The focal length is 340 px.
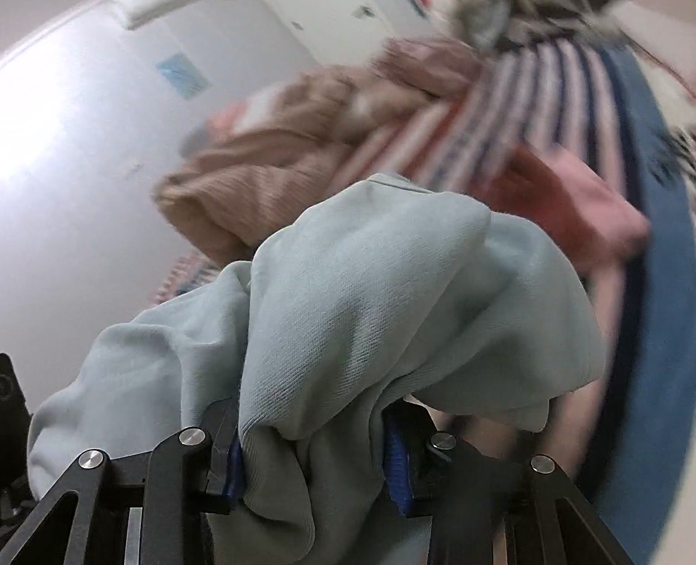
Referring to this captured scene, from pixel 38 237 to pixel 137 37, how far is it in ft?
5.719

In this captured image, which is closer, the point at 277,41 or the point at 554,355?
the point at 554,355

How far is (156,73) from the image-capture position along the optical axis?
1.975m

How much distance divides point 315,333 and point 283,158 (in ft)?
2.566

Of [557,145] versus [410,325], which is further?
[557,145]

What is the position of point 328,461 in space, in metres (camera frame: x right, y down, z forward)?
(-0.004, 0.049, 0.085)

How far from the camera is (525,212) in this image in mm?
302

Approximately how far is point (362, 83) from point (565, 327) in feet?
3.547

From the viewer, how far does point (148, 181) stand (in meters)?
2.009

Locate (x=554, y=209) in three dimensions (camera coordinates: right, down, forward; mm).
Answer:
(207, -72, 291)

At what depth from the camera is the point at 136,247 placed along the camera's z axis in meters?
1.961

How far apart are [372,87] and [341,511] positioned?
1.084 metres

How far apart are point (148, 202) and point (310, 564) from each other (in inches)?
96.15

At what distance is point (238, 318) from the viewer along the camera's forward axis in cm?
10.9

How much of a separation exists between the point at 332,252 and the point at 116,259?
91.61 inches

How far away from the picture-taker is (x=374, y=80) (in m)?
0.943

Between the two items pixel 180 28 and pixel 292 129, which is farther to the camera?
pixel 180 28

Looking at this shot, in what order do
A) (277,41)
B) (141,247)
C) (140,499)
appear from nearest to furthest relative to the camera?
(140,499)
(141,247)
(277,41)

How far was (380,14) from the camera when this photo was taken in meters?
2.316

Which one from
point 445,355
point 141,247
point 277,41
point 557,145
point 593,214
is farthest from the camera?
point 277,41

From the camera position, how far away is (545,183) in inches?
11.87

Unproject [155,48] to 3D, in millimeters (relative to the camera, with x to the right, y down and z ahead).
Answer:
(-1467, -1894, 1935)

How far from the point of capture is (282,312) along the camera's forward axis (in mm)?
86
